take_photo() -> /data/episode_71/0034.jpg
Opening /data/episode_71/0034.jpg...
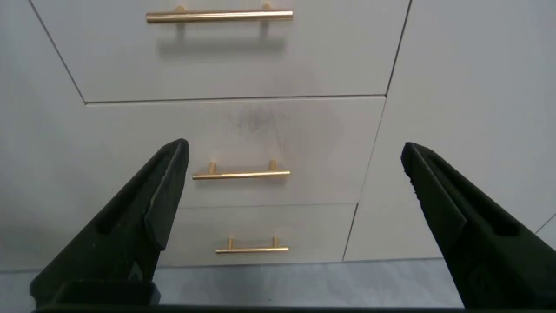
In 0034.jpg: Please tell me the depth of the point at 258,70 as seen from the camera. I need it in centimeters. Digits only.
32.2

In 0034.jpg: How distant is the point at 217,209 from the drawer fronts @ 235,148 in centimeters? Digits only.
16.0

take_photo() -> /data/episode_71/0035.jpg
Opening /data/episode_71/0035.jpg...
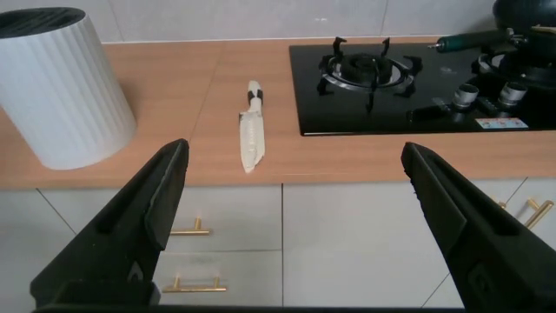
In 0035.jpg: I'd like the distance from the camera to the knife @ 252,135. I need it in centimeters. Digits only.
43.5

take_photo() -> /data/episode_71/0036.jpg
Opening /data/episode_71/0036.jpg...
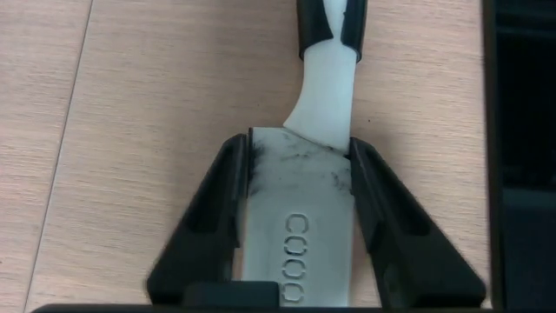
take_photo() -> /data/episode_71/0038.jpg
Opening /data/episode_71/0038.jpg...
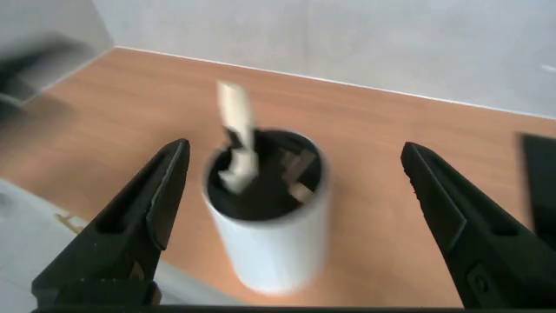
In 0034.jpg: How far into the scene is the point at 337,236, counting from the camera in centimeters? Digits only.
59.6

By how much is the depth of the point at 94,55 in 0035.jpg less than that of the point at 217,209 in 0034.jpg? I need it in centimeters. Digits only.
12.1

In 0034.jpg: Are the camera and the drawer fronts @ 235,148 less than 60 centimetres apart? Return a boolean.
True

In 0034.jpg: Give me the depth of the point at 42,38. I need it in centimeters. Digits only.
29.0

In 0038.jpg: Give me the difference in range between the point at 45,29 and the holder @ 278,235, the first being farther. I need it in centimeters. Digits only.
53.1

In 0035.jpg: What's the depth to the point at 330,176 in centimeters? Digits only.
39.9

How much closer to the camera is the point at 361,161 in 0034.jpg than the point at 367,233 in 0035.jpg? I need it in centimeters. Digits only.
11.9

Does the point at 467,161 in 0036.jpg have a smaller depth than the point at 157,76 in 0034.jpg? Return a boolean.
True

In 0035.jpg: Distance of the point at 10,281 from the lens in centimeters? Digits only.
72.5

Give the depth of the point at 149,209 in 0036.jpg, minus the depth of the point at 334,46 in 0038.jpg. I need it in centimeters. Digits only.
-55.9

